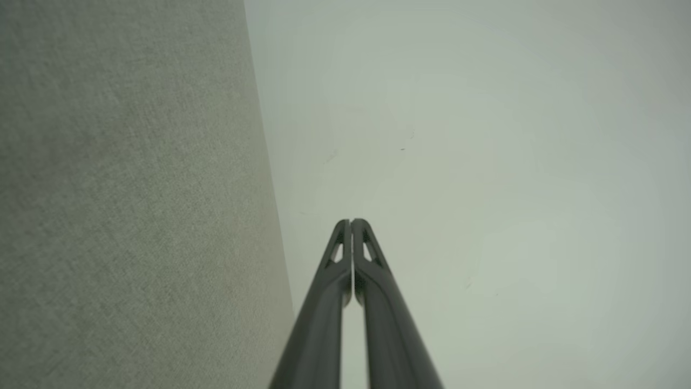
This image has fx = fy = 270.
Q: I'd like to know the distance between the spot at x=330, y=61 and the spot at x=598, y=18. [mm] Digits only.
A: 495
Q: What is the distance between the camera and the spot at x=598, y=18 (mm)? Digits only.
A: 452
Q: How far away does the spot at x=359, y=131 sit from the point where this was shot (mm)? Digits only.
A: 577
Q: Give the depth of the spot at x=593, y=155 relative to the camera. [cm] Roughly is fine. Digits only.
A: 56
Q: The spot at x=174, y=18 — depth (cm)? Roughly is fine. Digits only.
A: 18
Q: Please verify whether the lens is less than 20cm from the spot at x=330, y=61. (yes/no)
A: No
